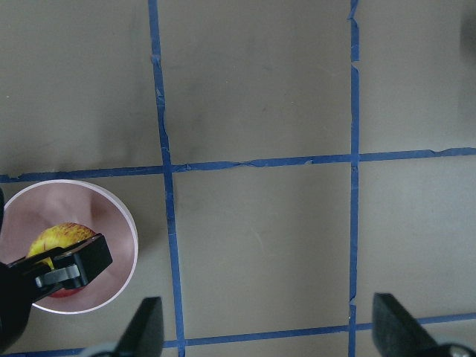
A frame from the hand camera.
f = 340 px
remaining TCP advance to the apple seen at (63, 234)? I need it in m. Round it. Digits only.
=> 0.19
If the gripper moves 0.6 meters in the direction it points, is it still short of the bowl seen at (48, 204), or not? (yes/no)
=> No.
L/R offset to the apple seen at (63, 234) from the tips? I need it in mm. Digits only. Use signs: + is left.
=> +193
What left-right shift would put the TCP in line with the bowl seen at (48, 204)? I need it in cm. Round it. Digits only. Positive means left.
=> +24
